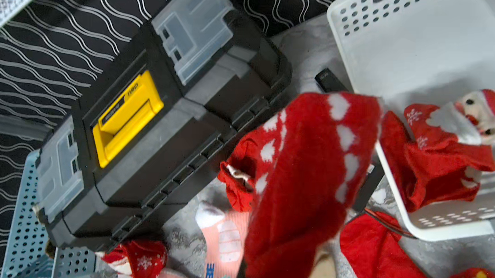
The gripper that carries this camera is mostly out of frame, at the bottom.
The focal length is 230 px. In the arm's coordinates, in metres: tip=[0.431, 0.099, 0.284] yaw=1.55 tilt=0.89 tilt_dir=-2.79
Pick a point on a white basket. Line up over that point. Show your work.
White basket: pixel (473, 18)
Spot straight below the gripper: (341, 234)
Error right in the image ≈ 0.205 m
Error up in the image ≈ 0.264 m
Image right, in the arm's axes = (cos(yaw), sin(yaw)) = (cos(1.55), sin(1.55)) = (0.021, 1.000)
Image up, in the arm's axes = (-sin(yaw), cos(yaw)) = (-1.000, 0.021)
Move = error right × image right + error up × image up = 0.205 × (0.021, 1.000) + 0.264 × (-1.000, 0.021) = (-0.260, 0.211) m
Goal = tip + move = (0.431, 0.099) + (-0.260, 0.211) = (0.171, 0.310) m
Length of the move = √((-0.260)² + 0.211²) = 0.335 m
Lined up already (within 0.02 m)? 0.335 ≥ 0.02, so no
